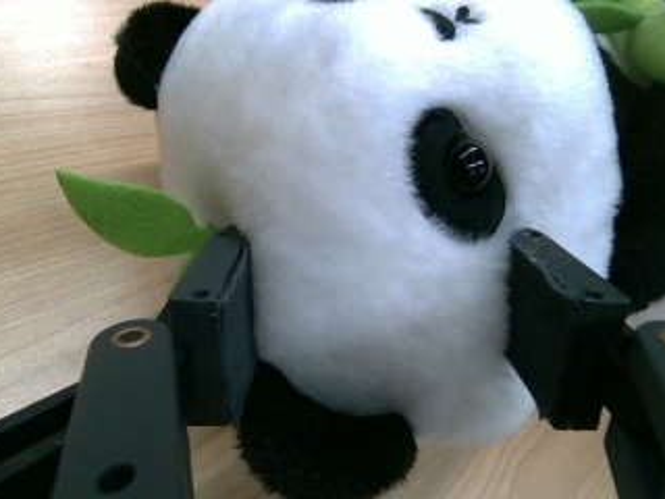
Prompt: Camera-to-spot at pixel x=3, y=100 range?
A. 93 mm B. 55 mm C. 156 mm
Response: C.

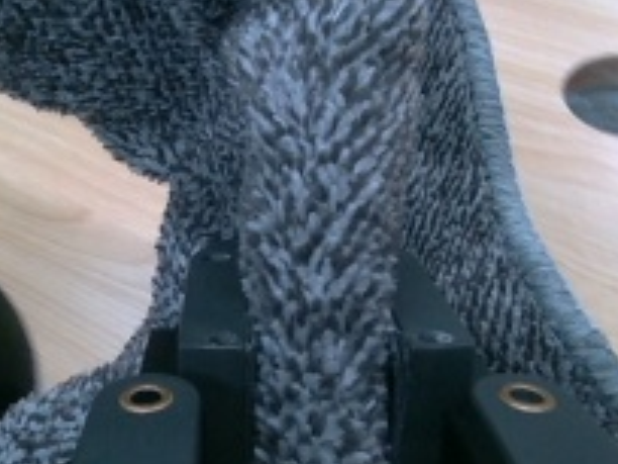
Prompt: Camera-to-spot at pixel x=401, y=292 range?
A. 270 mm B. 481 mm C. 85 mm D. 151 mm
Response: C.

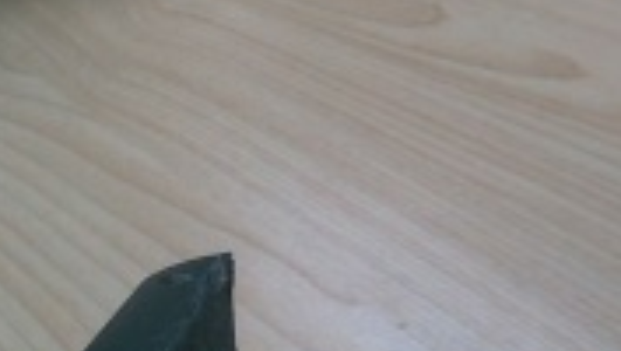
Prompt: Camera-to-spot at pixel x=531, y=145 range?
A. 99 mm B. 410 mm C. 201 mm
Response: C.

